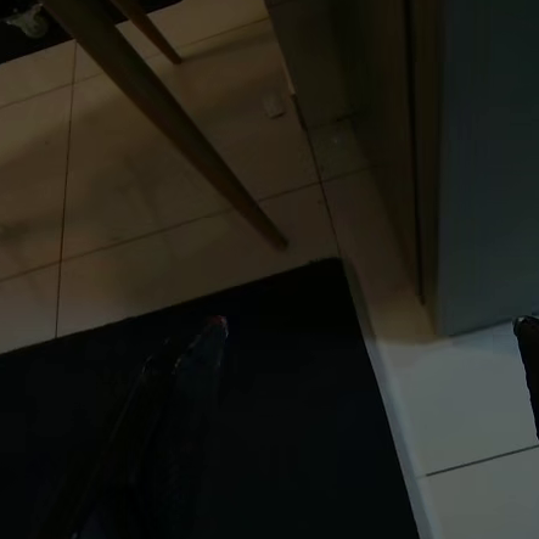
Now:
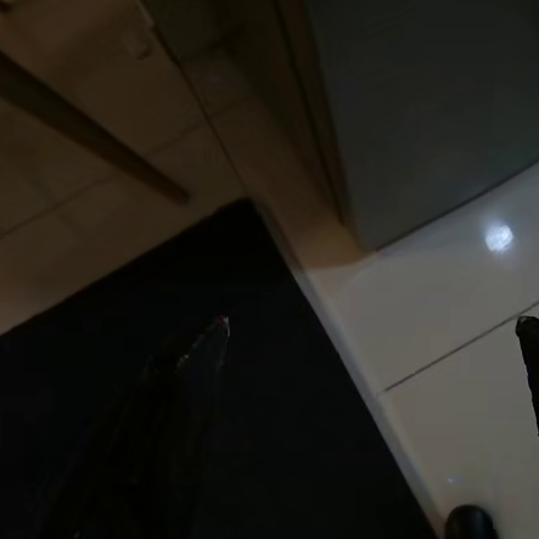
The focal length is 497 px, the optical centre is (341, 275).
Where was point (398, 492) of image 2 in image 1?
out of view
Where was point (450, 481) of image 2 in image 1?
out of view
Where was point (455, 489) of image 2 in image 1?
out of view
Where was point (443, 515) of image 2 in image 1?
out of view
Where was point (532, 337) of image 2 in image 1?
on the gripper
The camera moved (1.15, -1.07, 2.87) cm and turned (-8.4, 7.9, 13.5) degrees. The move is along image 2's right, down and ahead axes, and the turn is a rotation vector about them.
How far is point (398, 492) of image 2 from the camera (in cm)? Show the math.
Match in image 1: out of view, so can't triangulate
Depth by eye ≈ 67.5 cm
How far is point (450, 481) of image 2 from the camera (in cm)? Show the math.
Match in image 1: out of view, so can't triangulate
Depth by eye ≈ 66.9 cm
